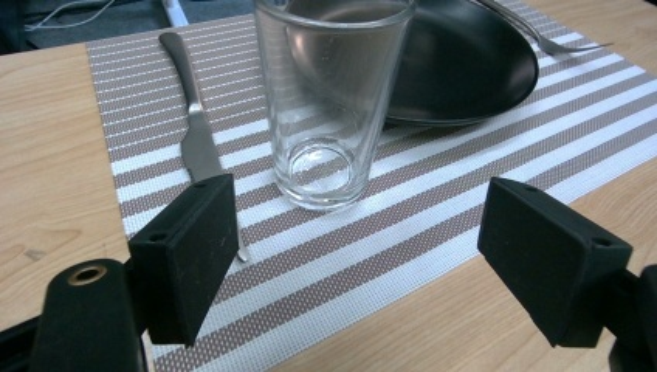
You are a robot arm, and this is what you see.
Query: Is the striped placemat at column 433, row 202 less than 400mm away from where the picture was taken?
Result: yes
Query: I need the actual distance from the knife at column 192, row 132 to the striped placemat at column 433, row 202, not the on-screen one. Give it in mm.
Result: 162mm
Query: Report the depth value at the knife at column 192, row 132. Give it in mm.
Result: 224mm
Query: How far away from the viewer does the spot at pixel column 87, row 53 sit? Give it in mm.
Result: 276mm
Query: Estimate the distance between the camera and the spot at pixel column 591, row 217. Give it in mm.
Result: 207mm
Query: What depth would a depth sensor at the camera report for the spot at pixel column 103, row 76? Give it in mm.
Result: 258mm
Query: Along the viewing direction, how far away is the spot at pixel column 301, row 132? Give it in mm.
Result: 154mm
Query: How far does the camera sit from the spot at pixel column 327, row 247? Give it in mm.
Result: 183mm
